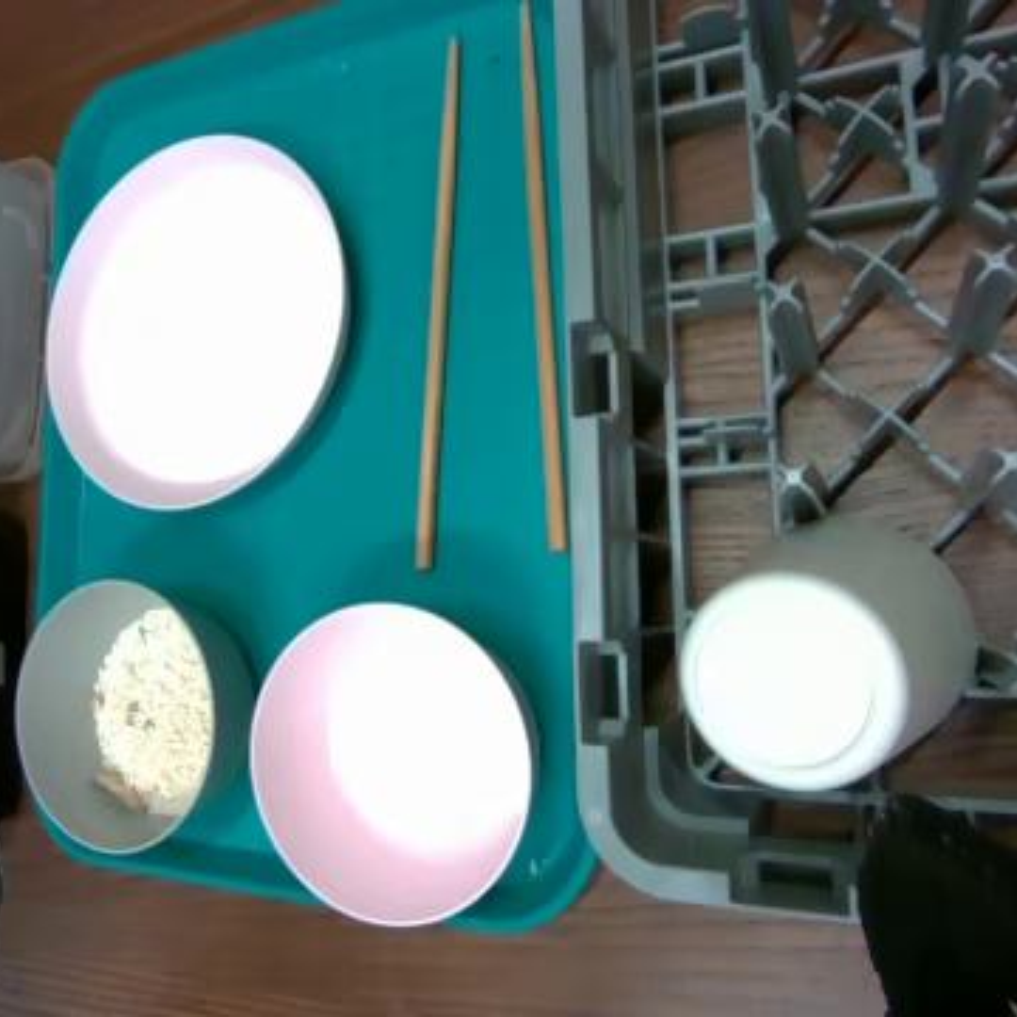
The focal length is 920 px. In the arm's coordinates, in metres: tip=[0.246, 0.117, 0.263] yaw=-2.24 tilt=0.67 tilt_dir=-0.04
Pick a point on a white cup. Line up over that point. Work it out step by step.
White cup: at (831, 648)
Spot straight below the gripper: (687, 694)
Gap right in the image ≈ 0.036 m
Gap up in the image ≈ 0.014 m
Image right, in the arm's axes = (cos(yaw), sin(yaw)) = (cos(-2.24), sin(-2.24)) = (-0.620, -0.784)
Image up, in the arm's axes = (-sin(yaw), cos(yaw)) = (0.784, -0.620)
Move = gap right · image right + gap up · image up = 0.036 · (-0.620, -0.784) + 0.014 · (0.784, -0.620) = (-0.011, -0.037) m
Goal = tip + move = (0.246, 0.117) + (-0.011, -0.037) = (0.235, 0.080) m
Length of the move = √((-0.011)² + (-0.037)²) = 0.039 m
Lined up before the move (within 0.02 m)? 0.039 ≥ 0.02, so no
